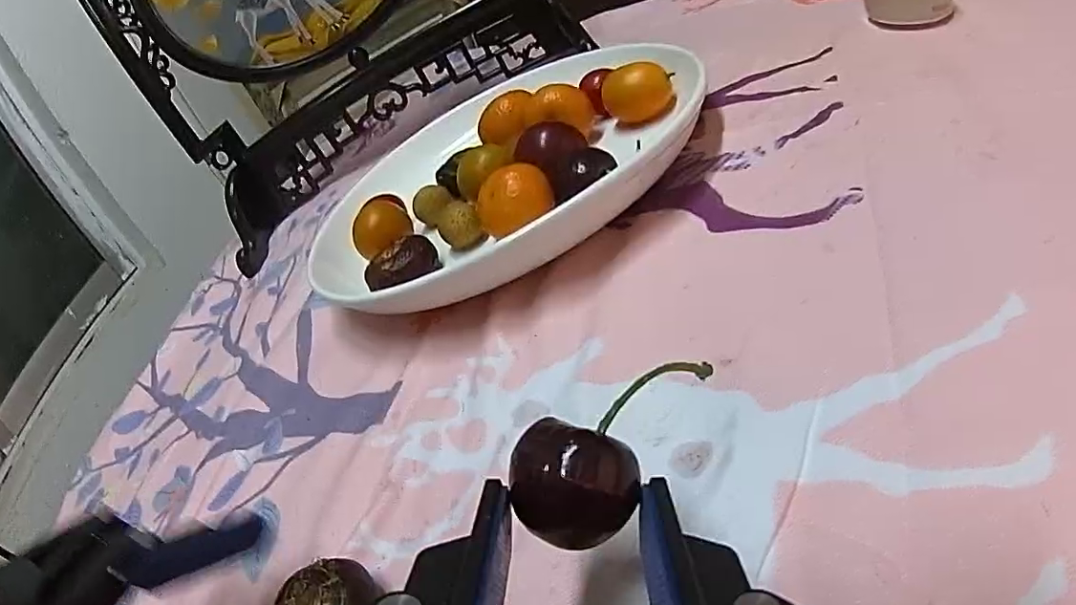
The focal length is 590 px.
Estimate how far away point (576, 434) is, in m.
0.119
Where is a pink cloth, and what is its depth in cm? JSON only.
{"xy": [1009, 279], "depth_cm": 15.3}
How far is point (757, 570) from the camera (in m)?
0.138
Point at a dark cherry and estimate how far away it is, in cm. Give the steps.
Location: (585, 166)
Edge pixels: (552, 188), (609, 153)
Span in pixels = √((609 − 552)² + (188 − 153)²) = 67 px
Actual span ≈ 3.1 cm
Depth = focal length × actual span / span in pixels = 590 × 3.1 / 67 = 27.3 cm
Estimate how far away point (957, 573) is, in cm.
11.0
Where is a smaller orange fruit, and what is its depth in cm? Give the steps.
Location: (516, 192)
Edge pixels: (479, 216), (546, 177)
Span in pixels = √((546 − 479)² + (216 − 177)²) = 78 px
Actual span ≈ 3.6 cm
Depth = focal length × actual span / span in pixels = 590 × 3.6 / 78 = 27.2 cm
